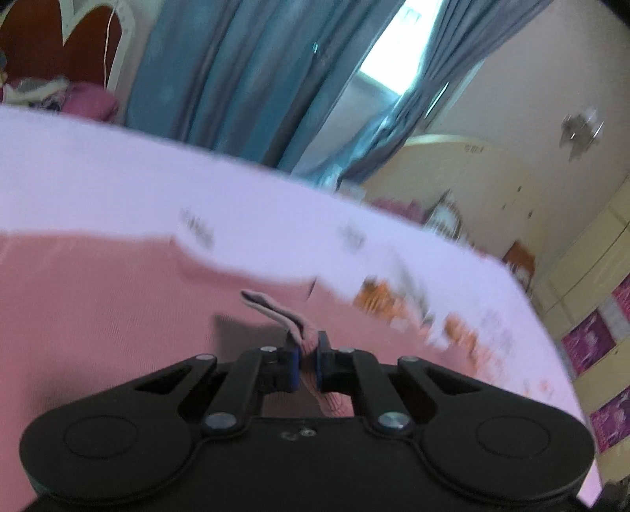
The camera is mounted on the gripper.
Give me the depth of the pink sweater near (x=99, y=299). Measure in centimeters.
19.7 cm
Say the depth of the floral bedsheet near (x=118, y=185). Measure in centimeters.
29.5 cm
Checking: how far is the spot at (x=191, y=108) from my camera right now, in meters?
1.033 m
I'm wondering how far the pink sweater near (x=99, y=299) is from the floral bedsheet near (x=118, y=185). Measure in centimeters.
17.1 cm
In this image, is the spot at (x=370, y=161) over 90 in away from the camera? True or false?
False
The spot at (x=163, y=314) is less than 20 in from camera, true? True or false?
True
